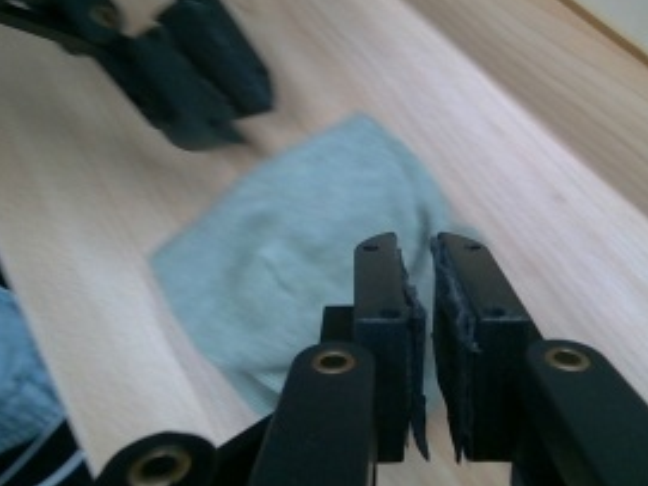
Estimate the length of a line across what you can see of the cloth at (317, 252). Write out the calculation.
Real size ≈ 8.9 cm
Endpoints: (192, 337), (428, 178)
Size in the image = √((428 − 192)² + (337 − 178)²) = 285 px
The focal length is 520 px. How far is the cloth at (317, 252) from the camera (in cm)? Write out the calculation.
Distance from the camera = focal length × real size ÷ size in the image = 520 × 8.9 ÷ 285 = 16.2 cm
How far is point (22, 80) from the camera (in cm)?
21.0
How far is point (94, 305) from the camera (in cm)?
16.9
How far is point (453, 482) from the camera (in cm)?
13.9
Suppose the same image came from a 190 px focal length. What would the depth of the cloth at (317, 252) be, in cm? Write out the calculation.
Distance from the camera = focal length × real size ÷ size in the image = 190 × 8.9 ÷ 285 = 5.9 cm
